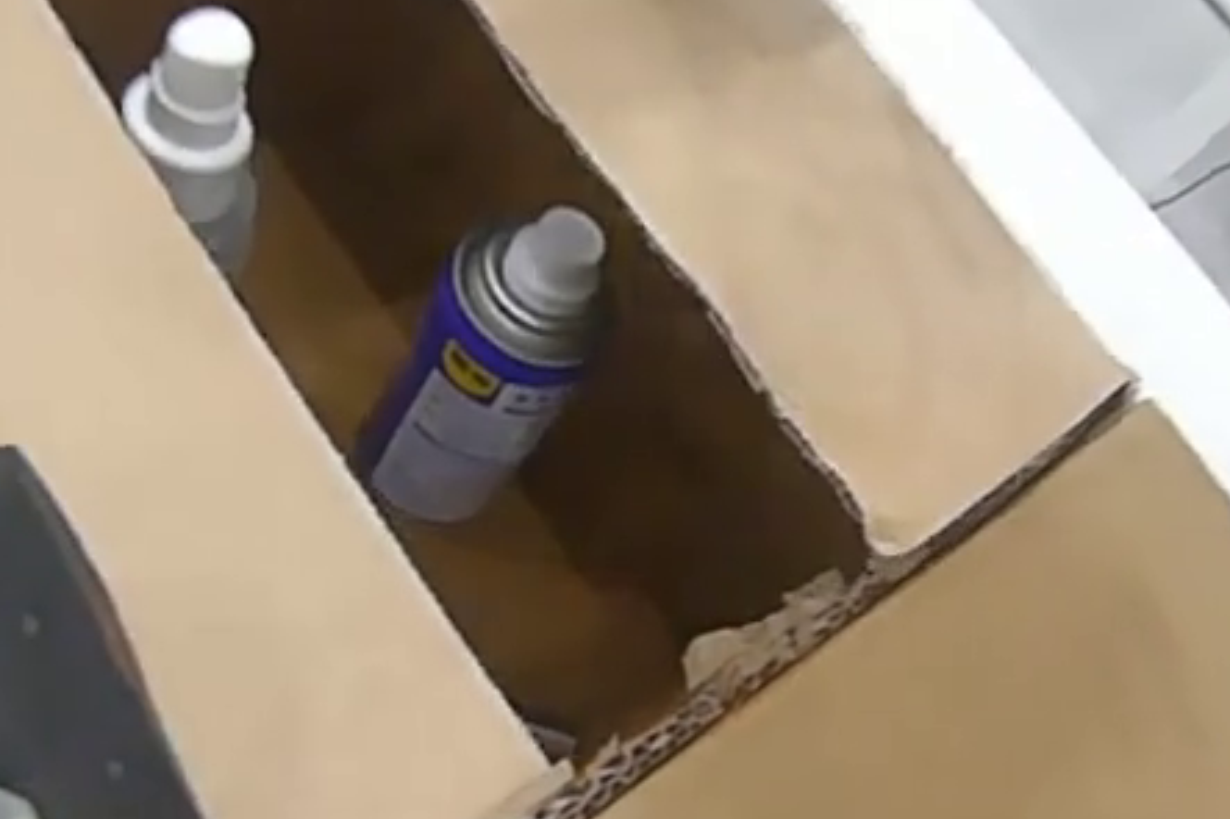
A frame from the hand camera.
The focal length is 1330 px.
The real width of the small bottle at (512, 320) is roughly 39 millimeters.
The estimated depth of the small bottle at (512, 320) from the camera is 312 millimeters.
